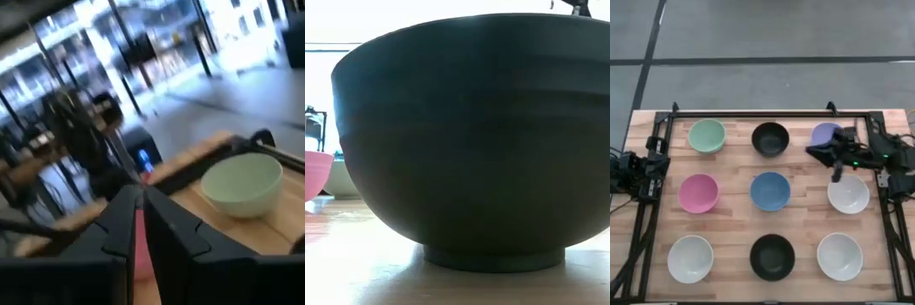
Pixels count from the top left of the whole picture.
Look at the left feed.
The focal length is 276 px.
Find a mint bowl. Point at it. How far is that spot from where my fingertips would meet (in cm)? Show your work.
Where the fingertips would meet: pixel (145, 198), depth ≈ 10.9 cm
Mint bowl: pixel (242, 184), depth ≈ 57.5 cm
Forward = object depth - fingertip depth = 57.5 - 10.9 = 46.6 cm
Right of the fingertips ≈ 24.8 cm
Down from the fingertips ≈ 4.9 cm
Distance = sqrt(forward^2 + right^2 + down^2) = sqrt(46.6^2 + 24.8^2 + 4.9^2) = 53.0 cm
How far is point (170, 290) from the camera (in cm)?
7.5
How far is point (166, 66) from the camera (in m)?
4.38
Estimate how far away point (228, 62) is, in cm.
450.6
